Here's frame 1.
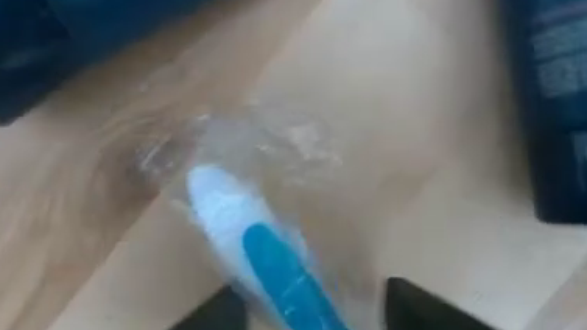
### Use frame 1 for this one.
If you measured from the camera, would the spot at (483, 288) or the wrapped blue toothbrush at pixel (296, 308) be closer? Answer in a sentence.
Of the spot at (483, 288) and the wrapped blue toothbrush at pixel (296, 308), the lower depth value goes to the wrapped blue toothbrush at pixel (296, 308).

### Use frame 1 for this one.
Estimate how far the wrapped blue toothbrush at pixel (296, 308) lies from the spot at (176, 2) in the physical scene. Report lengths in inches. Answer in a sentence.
The distance from the spot at (176, 2) to the wrapped blue toothbrush at pixel (296, 308) is 3 inches.

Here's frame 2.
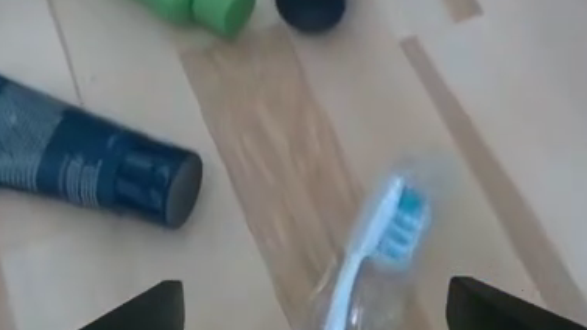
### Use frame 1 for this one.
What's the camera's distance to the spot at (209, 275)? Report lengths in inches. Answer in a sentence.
From where the picture was taken, the spot at (209, 275) is about 5 inches away.

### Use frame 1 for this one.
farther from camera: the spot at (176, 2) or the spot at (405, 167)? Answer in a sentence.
Checking the spot at (176, 2) against the spot at (405, 167), the farther from the camera turns out to be the spot at (405, 167).

